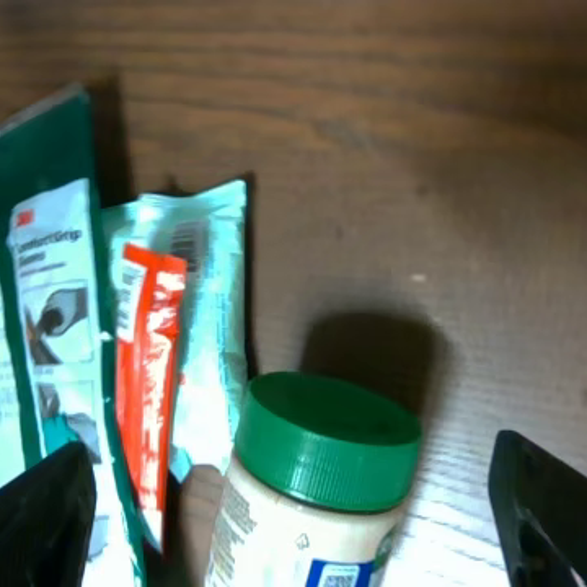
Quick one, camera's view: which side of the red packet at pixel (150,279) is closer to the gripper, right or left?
right
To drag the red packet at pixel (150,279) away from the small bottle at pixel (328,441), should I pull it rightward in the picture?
no
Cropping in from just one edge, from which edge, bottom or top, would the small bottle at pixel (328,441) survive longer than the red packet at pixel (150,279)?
top
